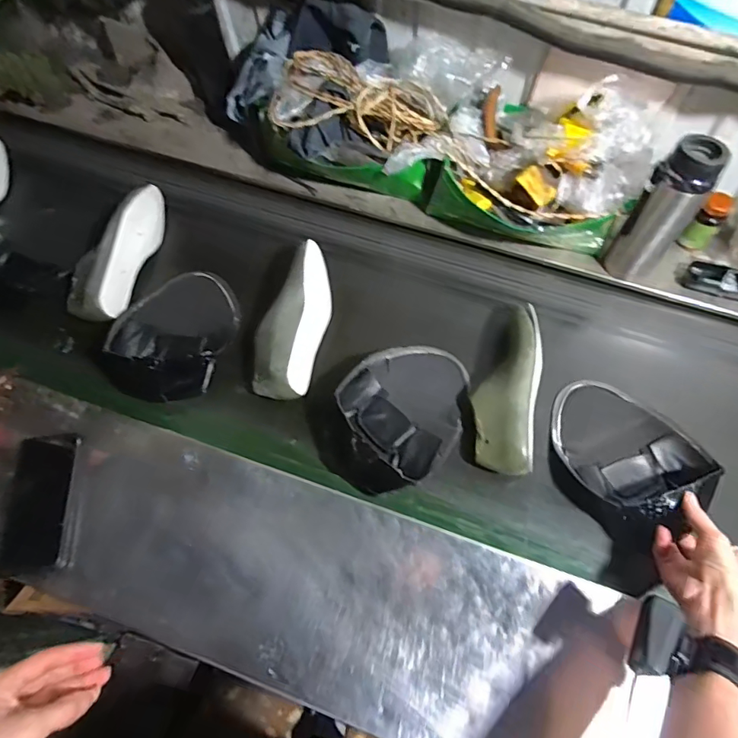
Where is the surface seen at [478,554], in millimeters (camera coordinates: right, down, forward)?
(136, 226, 563)

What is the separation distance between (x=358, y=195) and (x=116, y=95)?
2.007 ft

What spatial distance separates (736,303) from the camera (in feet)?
2.465

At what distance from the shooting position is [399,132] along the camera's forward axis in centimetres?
76.8

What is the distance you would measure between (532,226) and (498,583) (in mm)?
523

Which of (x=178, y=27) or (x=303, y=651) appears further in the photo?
(x=178, y=27)

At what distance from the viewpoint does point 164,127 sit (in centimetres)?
102.4

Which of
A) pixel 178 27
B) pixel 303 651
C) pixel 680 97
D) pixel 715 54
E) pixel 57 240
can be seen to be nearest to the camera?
pixel 303 651

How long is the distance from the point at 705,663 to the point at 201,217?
1024 mm

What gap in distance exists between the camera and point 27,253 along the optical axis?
942 mm

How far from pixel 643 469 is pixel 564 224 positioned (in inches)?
15.28

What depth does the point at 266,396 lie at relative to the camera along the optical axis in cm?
66.4

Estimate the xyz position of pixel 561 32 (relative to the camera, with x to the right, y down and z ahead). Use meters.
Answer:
(0.268, -0.466, 0.622)

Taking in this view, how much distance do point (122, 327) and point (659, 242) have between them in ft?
2.706

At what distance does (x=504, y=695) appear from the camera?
510mm

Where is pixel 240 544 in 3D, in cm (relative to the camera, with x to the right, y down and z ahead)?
(-15.2, 21.1, 57.1)

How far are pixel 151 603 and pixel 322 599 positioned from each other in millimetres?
194

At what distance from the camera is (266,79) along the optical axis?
2.632 ft

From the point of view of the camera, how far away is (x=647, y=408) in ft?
2.187

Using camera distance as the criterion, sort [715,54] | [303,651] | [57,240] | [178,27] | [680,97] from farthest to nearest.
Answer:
[57,240], [178,27], [680,97], [715,54], [303,651]

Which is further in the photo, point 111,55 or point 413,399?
point 111,55

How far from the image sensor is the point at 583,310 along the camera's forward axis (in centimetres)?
98.0

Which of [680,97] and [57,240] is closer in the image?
[680,97]
